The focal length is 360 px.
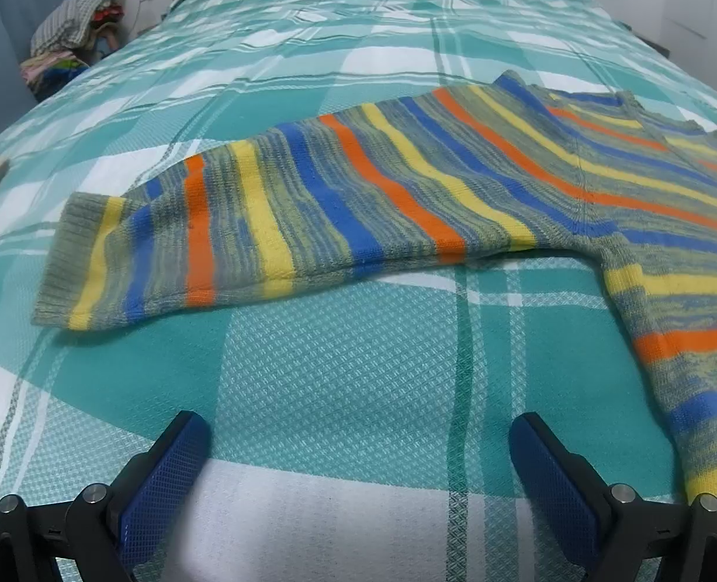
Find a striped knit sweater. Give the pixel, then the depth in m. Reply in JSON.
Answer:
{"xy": [478, 183], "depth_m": 0.149}

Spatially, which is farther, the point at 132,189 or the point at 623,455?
the point at 132,189

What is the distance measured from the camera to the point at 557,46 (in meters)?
0.316

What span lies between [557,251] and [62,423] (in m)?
0.194

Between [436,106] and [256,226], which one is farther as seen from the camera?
[436,106]

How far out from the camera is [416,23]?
1.337 feet

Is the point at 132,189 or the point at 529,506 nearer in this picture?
the point at 529,506

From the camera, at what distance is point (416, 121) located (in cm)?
18.7

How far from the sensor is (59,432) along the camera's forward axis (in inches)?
3.37

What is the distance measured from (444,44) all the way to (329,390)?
35.1 centimetres

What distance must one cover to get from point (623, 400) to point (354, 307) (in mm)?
91

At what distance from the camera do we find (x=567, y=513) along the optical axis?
5.8 cm

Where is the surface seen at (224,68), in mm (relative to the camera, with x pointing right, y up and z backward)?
(-137, 232, -304)

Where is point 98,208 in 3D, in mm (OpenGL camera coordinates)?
(-122, 41, -135)

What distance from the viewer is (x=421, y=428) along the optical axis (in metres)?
0.088

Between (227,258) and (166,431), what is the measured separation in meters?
0.068

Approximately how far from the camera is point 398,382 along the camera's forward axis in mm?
96

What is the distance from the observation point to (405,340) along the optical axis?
104 millimetres

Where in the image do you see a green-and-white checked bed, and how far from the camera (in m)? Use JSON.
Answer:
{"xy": [350, 369], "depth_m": 0.099}
